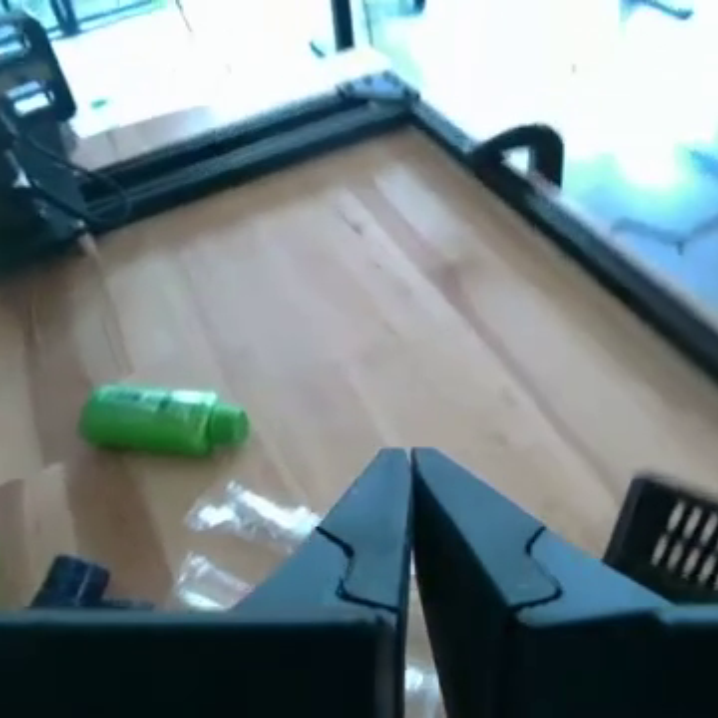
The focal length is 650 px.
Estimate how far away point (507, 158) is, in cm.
52.5
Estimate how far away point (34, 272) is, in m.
0.52
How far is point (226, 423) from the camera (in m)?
0.37
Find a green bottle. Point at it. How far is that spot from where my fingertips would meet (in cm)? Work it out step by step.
Where the fingertips would meet: pixel (419, 468), depth ≈ 10.9 cm
Green bottle: pixel (136, 417), depth ≈ 37.6 cm
Forward = object depth - fingertip depth = 37.6 - 10.9 = 26.7 cm
Right of the fingertips ≈ -13.9 cm
Down from the fingertips ≈ 1.6 cm
Straight-line distance = √(forward² + right² + down²) = √(26.7² + (-13.9)² + 1.6²) = 30.1 cm
